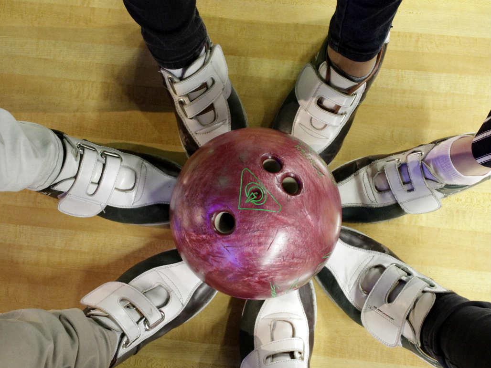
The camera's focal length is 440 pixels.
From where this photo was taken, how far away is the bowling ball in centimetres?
48.7

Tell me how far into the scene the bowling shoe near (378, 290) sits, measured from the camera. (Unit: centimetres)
68.4

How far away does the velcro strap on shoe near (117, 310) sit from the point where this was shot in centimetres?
66.9

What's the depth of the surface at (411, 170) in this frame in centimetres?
69.1

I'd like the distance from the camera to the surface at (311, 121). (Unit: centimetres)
71.7

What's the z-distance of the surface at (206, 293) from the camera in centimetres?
75.9

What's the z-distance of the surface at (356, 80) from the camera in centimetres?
64.9

